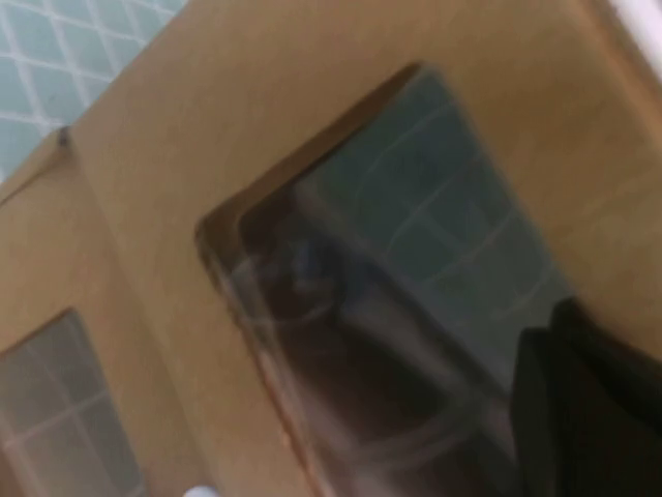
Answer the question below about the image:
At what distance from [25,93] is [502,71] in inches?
13.44

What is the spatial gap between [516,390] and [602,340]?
19 millimetres

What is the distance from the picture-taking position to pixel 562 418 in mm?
88

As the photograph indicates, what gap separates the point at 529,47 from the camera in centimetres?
12.0

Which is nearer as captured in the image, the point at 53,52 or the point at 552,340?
the point at 552,340

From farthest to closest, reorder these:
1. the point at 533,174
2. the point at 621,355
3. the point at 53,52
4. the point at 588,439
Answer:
1. the point at 53,52
2. the point at 533,174
3. the point at 621,355
4. the point at 588,439

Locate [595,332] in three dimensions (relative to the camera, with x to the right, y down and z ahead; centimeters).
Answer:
(4.8, 1.4, 11.2)

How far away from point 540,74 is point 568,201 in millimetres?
25

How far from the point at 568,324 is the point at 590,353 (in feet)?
0.060

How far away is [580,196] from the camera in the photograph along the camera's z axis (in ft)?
0.383

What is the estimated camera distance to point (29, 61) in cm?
39.5

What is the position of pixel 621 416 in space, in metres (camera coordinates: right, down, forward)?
(0.038, 0.020, 0.080)

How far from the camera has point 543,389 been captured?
100 millimetres

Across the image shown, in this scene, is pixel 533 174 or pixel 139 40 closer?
pixel 533 174

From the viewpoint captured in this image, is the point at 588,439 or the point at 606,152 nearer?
the point at 588,439

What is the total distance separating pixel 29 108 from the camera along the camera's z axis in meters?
0.378

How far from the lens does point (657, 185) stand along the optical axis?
0.360ft

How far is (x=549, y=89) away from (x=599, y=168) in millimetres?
18

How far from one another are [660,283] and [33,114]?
366 mm

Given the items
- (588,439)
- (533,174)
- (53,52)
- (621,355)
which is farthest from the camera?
(53,52)

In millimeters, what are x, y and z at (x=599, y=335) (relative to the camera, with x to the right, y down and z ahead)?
(48, 14, 110)

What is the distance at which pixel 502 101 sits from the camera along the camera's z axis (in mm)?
124

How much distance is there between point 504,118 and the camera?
0.124 m
